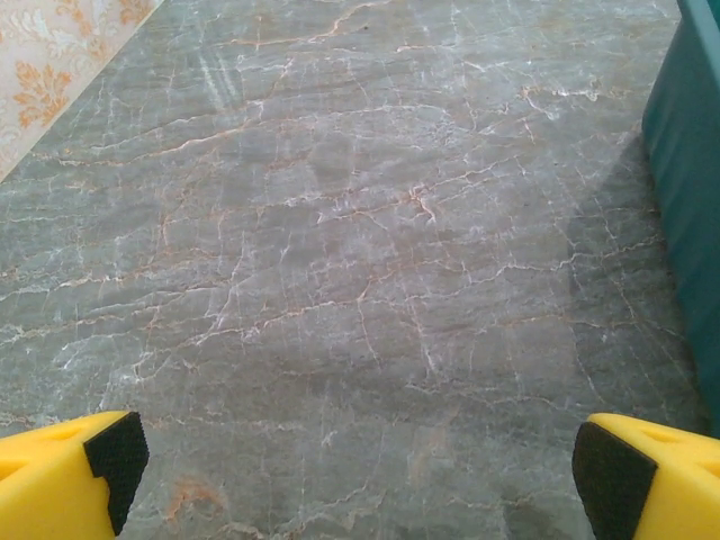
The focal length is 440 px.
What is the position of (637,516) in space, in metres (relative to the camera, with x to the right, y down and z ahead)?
(0.048, 0.042, 0.075)

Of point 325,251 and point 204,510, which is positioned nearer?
point 204,510

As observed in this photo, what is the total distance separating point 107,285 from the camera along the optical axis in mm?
189

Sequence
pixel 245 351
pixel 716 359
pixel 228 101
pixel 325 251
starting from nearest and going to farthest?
pixel 716 359 → pixel 245 351 → pixel 325 251 → pixel 228 101

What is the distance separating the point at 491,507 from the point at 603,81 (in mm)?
212

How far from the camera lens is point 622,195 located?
0.183 meters

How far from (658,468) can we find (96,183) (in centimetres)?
25.2

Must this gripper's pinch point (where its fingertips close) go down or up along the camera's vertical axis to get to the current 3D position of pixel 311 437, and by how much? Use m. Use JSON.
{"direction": "down", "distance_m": 0.019}

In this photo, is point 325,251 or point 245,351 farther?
point 325,251

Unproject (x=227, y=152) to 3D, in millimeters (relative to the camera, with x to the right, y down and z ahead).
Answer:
(-65, -61, 228)

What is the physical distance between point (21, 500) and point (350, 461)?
0.094 metres

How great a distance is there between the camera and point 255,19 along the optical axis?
30.3cm

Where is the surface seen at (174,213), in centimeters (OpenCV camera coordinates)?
(-8.5, -2.7, 20.8)

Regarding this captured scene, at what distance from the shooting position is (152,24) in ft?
1.045

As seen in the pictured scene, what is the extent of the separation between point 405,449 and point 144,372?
99 millimetres

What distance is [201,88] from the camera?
264 mm

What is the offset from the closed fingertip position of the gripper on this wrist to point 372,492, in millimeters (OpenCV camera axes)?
(4, 32, 39)

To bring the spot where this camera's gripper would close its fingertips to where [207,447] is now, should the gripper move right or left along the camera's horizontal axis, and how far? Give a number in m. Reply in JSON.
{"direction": "left", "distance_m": 0.050}

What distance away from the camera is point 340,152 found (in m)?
0.218

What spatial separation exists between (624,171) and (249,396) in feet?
0.592

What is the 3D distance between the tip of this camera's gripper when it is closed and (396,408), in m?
0.055

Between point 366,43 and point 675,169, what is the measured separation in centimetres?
18.8

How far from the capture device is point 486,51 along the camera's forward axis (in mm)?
251

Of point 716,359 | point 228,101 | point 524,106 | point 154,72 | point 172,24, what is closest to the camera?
point 716,359

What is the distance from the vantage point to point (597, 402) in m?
0.139

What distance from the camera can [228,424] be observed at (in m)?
0.149

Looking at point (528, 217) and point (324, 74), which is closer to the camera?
point (528, 217)
